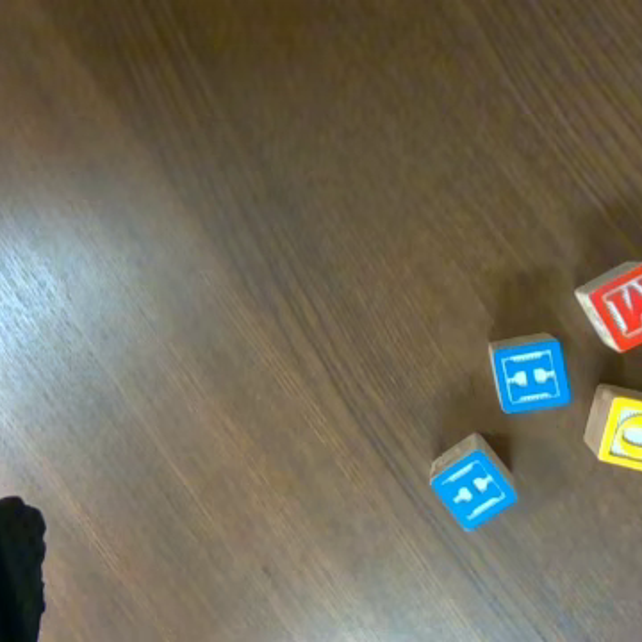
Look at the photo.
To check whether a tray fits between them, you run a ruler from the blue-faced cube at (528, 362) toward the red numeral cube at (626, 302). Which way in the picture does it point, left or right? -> right
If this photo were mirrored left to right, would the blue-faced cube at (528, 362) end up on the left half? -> yes
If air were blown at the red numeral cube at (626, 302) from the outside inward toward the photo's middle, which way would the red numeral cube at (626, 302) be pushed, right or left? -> left
